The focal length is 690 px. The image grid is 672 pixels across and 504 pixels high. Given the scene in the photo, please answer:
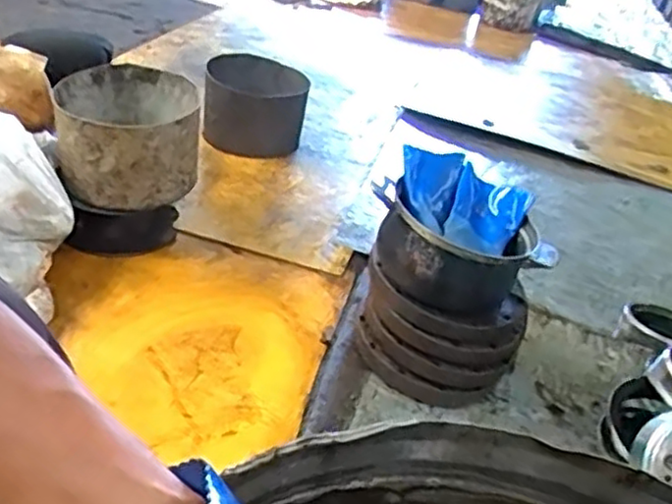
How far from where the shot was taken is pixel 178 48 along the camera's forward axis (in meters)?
2.354

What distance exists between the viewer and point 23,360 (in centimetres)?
35.2

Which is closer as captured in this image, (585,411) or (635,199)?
(585,411)

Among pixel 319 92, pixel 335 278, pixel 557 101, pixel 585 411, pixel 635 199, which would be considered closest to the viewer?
pixel 585 411

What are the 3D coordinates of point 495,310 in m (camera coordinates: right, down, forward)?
(0.247, 0.091, 1.115)

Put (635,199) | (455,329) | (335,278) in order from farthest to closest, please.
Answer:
(635,199)
(335,278)
(455,329)

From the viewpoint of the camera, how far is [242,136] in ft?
5.676

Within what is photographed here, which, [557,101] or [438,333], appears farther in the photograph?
[557,101]

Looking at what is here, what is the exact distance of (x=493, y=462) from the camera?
582mm

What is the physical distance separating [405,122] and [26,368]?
1.868 meters

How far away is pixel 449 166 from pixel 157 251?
2.086 feet

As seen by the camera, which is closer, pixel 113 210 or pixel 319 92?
pixel 113 210

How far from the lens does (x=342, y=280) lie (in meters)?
1.439

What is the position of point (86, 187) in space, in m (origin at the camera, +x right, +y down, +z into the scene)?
(-0.474, -0.123, 1.281)

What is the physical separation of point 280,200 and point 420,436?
115.6 centimetres

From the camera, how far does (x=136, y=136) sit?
3.964 ft

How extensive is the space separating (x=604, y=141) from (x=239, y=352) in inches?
65.13

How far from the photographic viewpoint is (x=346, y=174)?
1838 millimetres

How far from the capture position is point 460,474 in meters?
0.592

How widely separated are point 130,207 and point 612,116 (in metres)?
1.860

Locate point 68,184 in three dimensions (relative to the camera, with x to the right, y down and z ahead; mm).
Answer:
(-513, -130, 1287)

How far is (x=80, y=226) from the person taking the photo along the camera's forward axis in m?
1.383

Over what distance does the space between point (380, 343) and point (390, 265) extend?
141 mm
